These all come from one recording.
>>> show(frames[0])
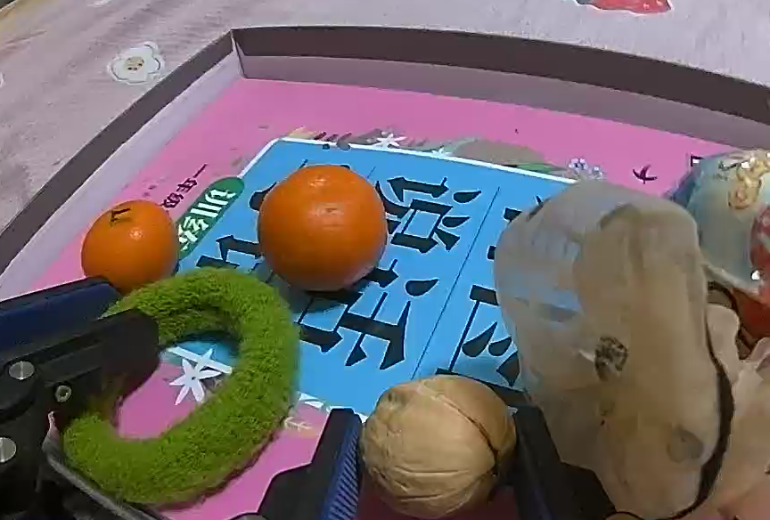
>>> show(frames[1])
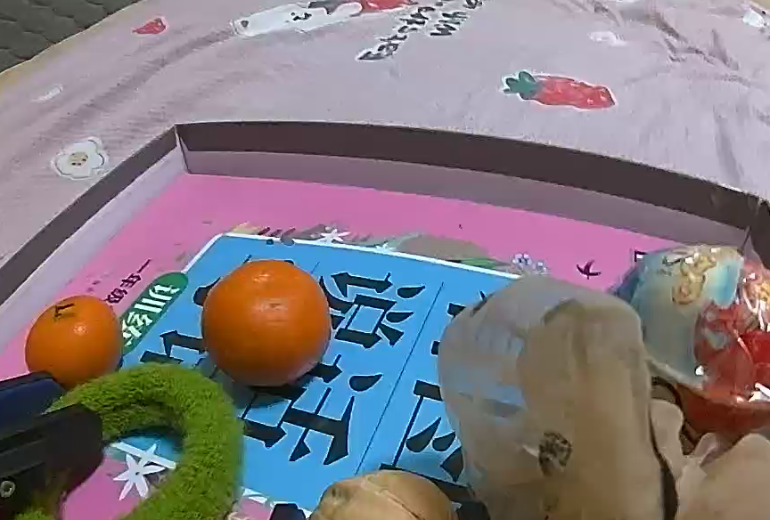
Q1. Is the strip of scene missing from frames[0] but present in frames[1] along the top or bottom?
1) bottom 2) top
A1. 2)

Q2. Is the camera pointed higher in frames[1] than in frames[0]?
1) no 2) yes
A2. 2)

